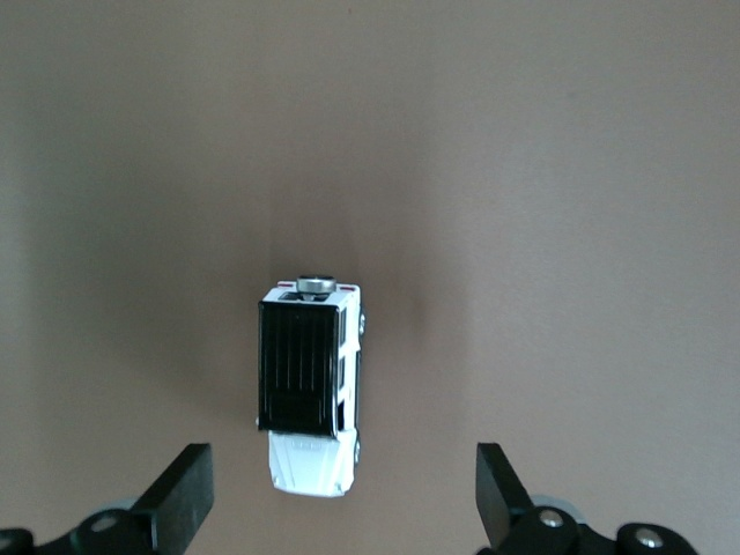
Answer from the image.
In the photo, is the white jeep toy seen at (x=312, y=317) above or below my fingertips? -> In the photo, the white jeep toy seen at (x=312, y=317) is above the fingertips.
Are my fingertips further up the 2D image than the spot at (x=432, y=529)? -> Yes.
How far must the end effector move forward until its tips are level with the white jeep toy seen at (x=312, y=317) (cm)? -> Along the gripper's pointing direction, the white jeep toy seen at (x=312, y=317) lies ahead of the fingertips by 6.7 centimeters.
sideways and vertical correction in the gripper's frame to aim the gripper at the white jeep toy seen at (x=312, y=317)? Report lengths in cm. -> The alignment correction needed for the white jeep toy seen at (x=312, y=317) in the gripper's frame is 2.1 centimeters left and 3.9 centimeters up.
